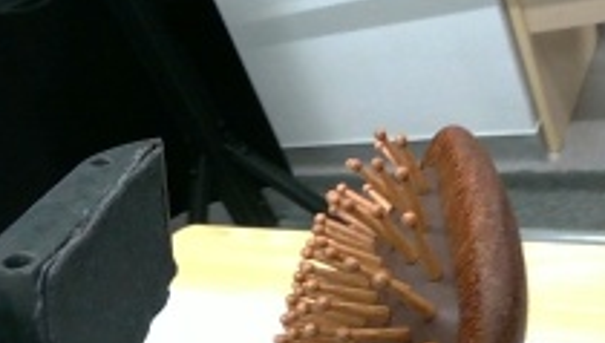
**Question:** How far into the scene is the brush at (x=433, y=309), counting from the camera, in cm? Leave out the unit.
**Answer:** 11.5

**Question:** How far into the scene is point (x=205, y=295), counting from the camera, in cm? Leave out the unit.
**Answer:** 50.4

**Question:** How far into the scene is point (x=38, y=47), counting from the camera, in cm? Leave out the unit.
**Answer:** 138.2

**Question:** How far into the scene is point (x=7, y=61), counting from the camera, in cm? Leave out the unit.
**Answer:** 134.0

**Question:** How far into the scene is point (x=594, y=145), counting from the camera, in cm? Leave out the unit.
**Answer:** 143.6

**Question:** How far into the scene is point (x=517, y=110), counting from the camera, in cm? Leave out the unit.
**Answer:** 143.2

